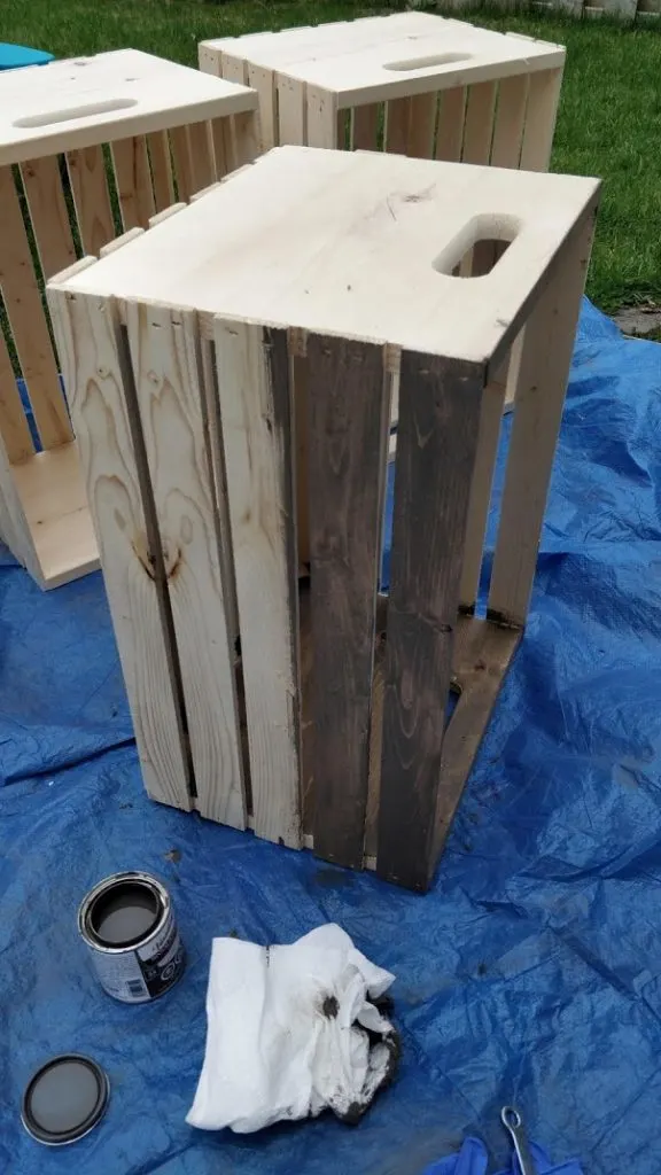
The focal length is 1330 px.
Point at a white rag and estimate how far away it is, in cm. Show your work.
Position in the image: (292, 1032)
Edges: (191, 1123), (367, 959)
Apparent size = √((367 - 191)² + (1123 - 959)²) = 241 px
Real size ≈ 22.6 cm
Distance from the camera = focal length × real size / apparent size = 1330 × 22.6 / 241 = 124.7 cm
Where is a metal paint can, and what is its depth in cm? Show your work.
Position in the image: (132, 936)
Edges: (114, 873), (148, 1001)
Apparent size = √((148 - 114)² + (1001 - 873)²) = 132 px
Real size ≈ 12.9 cm
Distance from the camera = focal length × real size / apparent size = 1330 × 12.9 / 132 = 130.0 cm
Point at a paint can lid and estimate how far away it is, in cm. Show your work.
Position in the image: (64, 1098)
Edges: (33, 1137), (95, 1061)
Apparent size = √((95 - 33)² + (1137 - 1061)²) = 98 px
Real size ≈ 9.2 cm
Distance from the camera = focal length × real size / apparent size = 1330 × 9.2 / 98 = 124.9 cm
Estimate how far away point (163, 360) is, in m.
1.142
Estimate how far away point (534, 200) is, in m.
1.303
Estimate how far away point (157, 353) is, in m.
1.142
